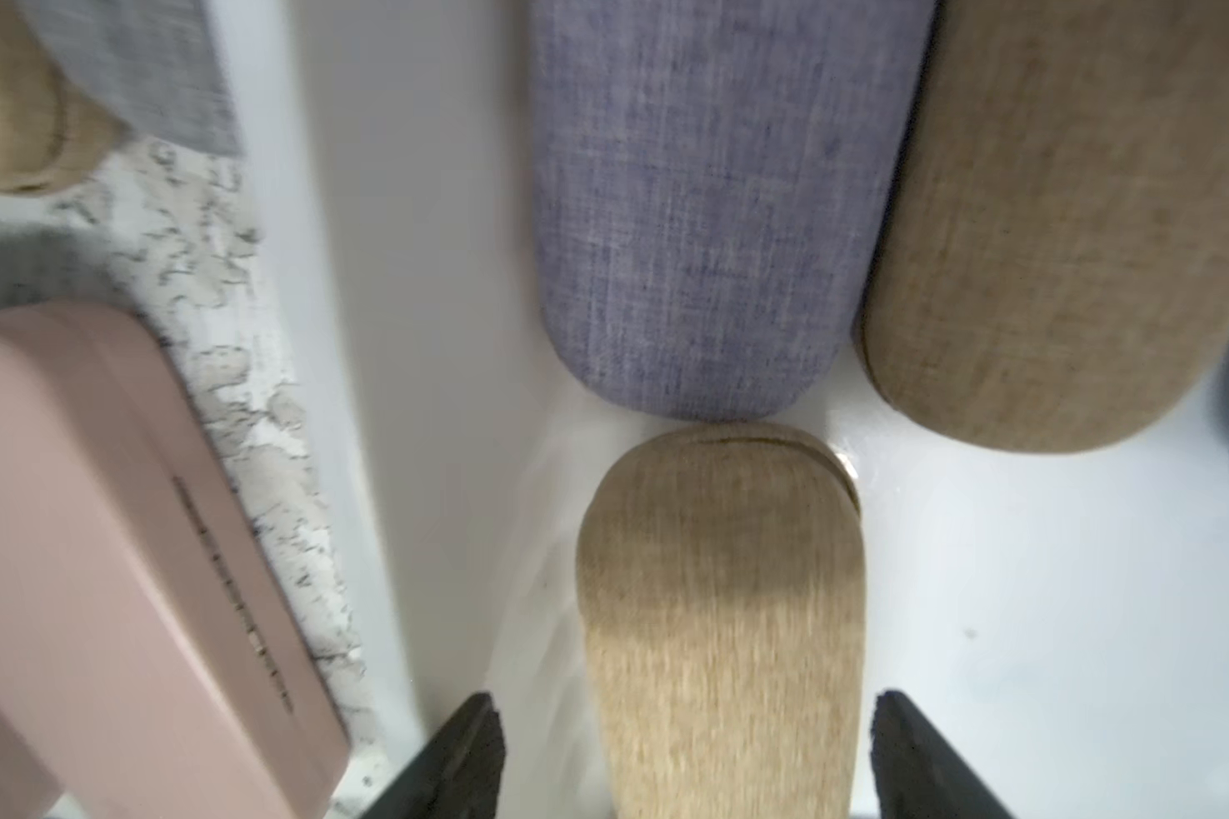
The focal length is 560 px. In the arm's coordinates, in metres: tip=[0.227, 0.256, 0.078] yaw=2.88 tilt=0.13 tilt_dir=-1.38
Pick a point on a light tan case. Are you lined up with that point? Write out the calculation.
Light tan case: pixel (720, 666)
Spot straight below the gripper: (700, 636)
Gap right in the picture ≈ 0.004 m
Gap up in the picture ≈ -0.007 m
Picture right, in the arm's axes = (cos(yaw), sin(yaw)) = (cos(2.88), sin(2.88)) = (-0.966, 0.259)
Picture up, in the arm's axes = (-sin(yaw), cos(yaw)) = (-0.259, -0.966)
Move = gap right * picture right + gap up * picture up = 0.004 * (-0.966, 0.259) + (-0.007) * (-0.259, -0.966) = (-0.002, 0.008) m
New position = tip + move = (0.227, 0.256) + (-0.002, 0.008) = (0.225, 0.264) m
Length of the move = sqrt((-0.002)^2 + 0.008^2) = 0.008 m
Lined up (within 0.02 m)? 0.008 < 0.02, so yes
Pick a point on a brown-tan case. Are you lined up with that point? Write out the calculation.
Brown-tan case: pixel (1119, 190)
Spot straight below the gripper: (700, 636)
Gap right in the picture ≈ 0.062 m
Gap up in the picture ≈ 0.082 m
Picture right, in the arm's axes = (cos(yaw), sin(yaw)) = (cos(2.88), sin(2.88)) = (-0.966, 0.259)
Picture up, in the arm's axes = (-sin(yaw), cos(yaw)) = (-0.259, -0.966)
Move = gap right * picture right + gap up * picture up = 0.062 * (-0.966, 0.259) + 0.082 * (-0.259, -0.966) = (-0.081, -0.063) m
New position = tip + move = (0.227, 0.256) + (-0.081, -0.063) = (0.146, 0.193) m
Length of the move = sqrt((-0.081)^2 + (-0.063)^2) = 0.103 m
Lined up (within 0.02 m)? 0.103 >= 0.02, so no
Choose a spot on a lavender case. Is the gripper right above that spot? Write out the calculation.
Lavender case: pixel (713, 172)
Spot straight below the gripper: (700, 636)
Gap right in the picture ≈ 0.000 m
Gap up in the picture ≈ 0.084 m
Picture right, in the arm's axes = (cos(yaw), sin(yaw)) = (cos(2.88), sin(2.88)) = (-0.966, 0.259)
Picture up, in the arm's axes = (-sin(yaw), cos(yaw)) = (-0.259, -0.966)
Move = gap right * picture right + gap up * picture up = 0.000 * (-0.966, 0.259) + 0.084 * (-0.259, -0.966) = (-0.022, -0.081) m
New position = tip + move = (0.227, 0.256) + (-0.022, -0.081) = (0.205, 0.175) m
Length of the move = sqrt((-0.022)^2 + (-0.081)^2) = 0.084 m
Lined up (within 0.02 m)? 0.084 >= 0.02, so no
